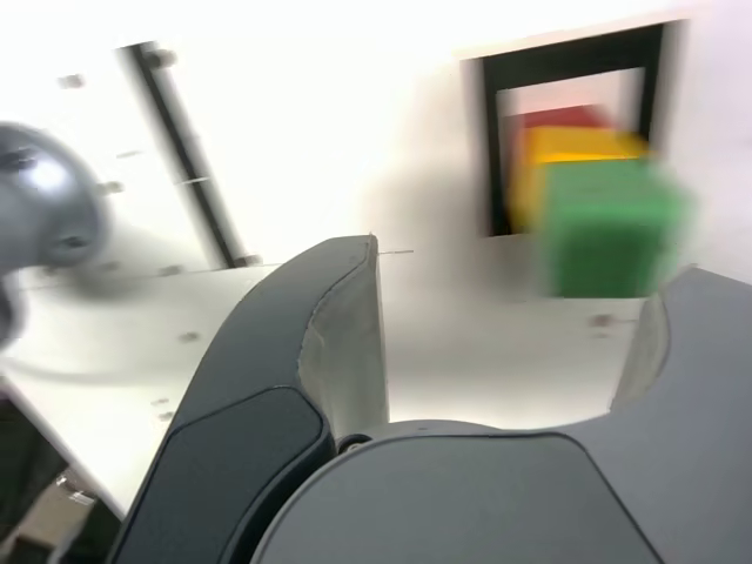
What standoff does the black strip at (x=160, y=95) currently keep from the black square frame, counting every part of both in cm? 17.2
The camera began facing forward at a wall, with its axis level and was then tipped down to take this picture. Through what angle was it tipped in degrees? 55
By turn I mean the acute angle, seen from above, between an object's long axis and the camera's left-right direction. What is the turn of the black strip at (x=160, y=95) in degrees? 77
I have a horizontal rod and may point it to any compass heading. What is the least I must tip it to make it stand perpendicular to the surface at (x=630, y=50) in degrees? 90
